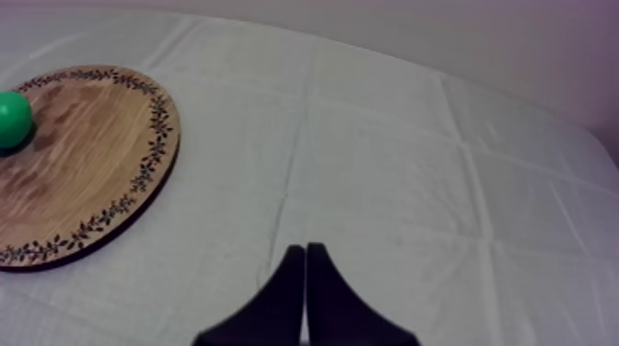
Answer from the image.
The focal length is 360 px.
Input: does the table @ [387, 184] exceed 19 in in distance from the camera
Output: No
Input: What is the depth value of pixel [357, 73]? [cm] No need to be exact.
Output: 54 cm
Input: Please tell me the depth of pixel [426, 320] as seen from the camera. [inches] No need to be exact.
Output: 11 in
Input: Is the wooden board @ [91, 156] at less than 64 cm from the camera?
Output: Yes
